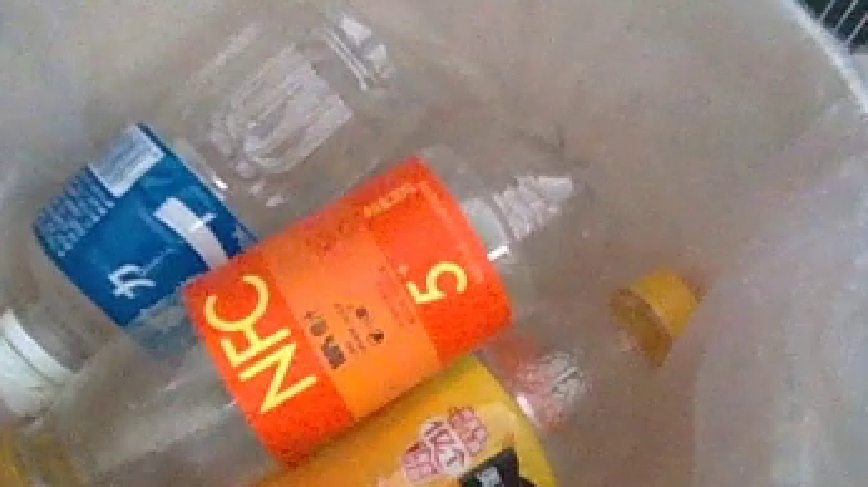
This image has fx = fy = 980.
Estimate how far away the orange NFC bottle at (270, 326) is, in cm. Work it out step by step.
Physical size: about 5.5 cm
Opposite edges: (232, 260), (333, 436)
Apparent size = sqrt((333 - 232)^2 + (436 - 260)^2) = 203 px
Depth = focal length * physical size / apparent size = 980 * 5.5 / 203 = 26.6 cm
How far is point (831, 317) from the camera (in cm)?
24.0
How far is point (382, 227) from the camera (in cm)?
26.4
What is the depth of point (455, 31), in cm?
34.7
